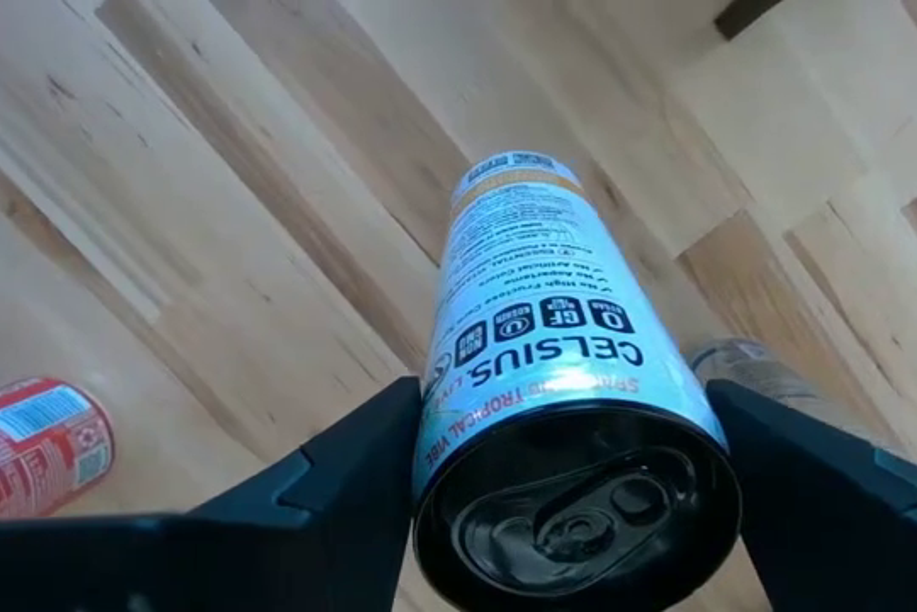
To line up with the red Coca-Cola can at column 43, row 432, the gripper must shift left.
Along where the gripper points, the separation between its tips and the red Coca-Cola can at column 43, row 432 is 5 inches.
